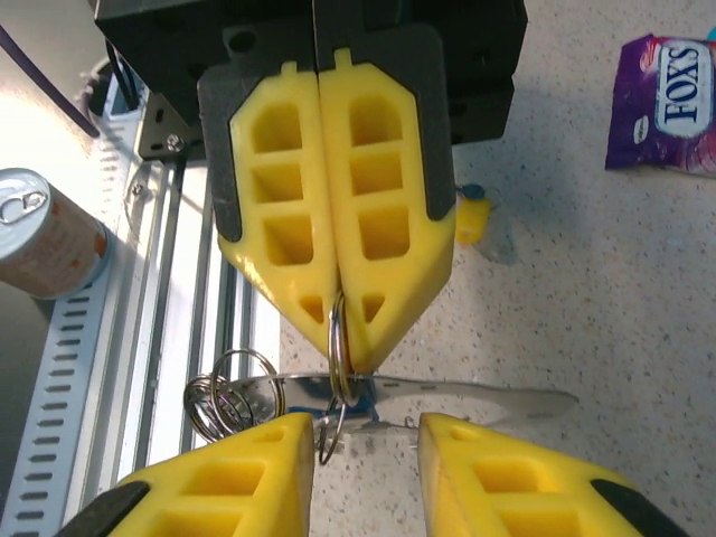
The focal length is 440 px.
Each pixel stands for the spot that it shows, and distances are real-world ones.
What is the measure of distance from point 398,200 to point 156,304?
11.20 inches

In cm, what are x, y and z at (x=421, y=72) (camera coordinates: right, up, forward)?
(1.2, 4.1, 8.8)

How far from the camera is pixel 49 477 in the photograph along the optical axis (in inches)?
10.95

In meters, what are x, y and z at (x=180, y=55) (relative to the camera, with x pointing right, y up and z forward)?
(-0.045, 0.055, 0.109)

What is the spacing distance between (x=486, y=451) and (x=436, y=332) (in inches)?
8.88

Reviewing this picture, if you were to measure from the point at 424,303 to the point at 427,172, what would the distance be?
2.7cm

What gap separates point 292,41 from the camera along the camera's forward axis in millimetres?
97

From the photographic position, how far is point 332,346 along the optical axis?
0.089 meters

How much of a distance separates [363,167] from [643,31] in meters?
0.439

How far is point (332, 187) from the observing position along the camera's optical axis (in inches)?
3.57

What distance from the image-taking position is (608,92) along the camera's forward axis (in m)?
0.366

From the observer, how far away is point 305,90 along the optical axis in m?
0.092

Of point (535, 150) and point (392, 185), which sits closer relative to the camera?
point (392, 185)

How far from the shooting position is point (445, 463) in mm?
69

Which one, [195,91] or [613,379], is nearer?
[195,91]

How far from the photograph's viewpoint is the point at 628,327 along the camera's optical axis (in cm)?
28.6

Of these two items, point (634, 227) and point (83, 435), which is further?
point (634, 227)

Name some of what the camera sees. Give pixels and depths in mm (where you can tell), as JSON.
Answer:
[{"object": "flat silver key", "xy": [469, 397], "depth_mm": 278}, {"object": "keyring", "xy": [336, 370]}]
